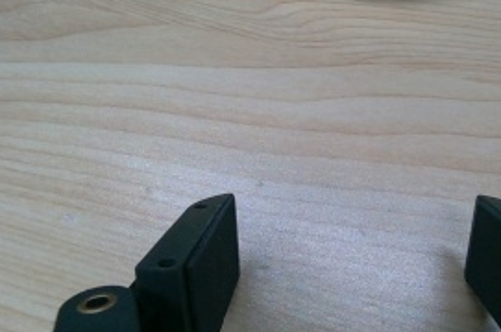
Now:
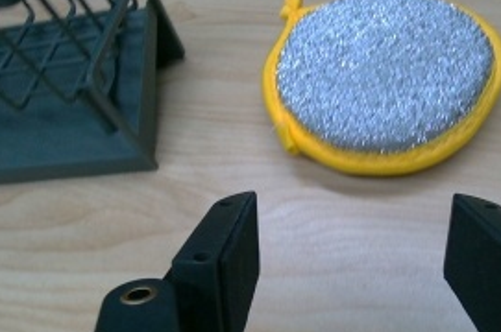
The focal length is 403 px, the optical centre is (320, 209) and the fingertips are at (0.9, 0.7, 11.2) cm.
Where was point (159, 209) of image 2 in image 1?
[123, 4]
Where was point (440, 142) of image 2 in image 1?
out of view
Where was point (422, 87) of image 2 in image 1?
out of view
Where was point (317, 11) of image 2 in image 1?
out of view
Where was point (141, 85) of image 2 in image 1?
out of view
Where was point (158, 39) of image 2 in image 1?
out of view
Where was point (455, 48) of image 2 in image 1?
out of view
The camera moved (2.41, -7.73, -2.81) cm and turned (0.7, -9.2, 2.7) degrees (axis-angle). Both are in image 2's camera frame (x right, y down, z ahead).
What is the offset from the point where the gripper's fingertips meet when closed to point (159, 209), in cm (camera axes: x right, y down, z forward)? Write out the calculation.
In image 1: (123, 4)
Lens distortion: small
With the camera's turn undone = (123, 4) rotated by (-0.7, 9.2, -2.7) degrees = (190, 30)
Shift in y = 30 − 209 = -179 px
Pixels from centre = 30 − 209 = -179 px
Depth = (focal length × move down − pixels from centre × move ahead) / shift = (403 × (-7.73) − (-179) × (-2.81)) / (-179) = (-3115.19 − 502.99) / (-179) = -3618.18 / (-179) = 20.2 cm
Right of the camera = (x − centre x) × depth / focal length = (159 − 320) × 20.2 / 403 = -8.1 cm
Down from the camera = (y − centre y) × depth / focal length = (209 − 209) × 20.2 / 403 = 0.0 cm
Offset = (right, down, depth) − fingertips = (-8.1, 0.0, 20.2) − (0.9, 0.7, 11.2) = (-9.0, -0.7, 9.0) cm
Would the fingertips close on that exact spot? no
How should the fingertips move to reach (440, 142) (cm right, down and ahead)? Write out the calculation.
In image 1: out of view, so can't triangulate
Depth by eye ≈ 17.0 cm
Right of the camera = (x − centre x) × depth / focal length = (440 − 320) × 17.0 / 403 = 5.1 cm
Down from the camera = (y − centre y) × depth / focal length = (142 − 209) × 17.0 / 403 = -2.8 cm
Offset = (right, down, depth) − fingertips = (5.1, -2.8, 17.0) − (0.9, 0.7, 11.2) = (4.2, -3.5, 5.8) cm
Would the fingertips close on that exact spot? no
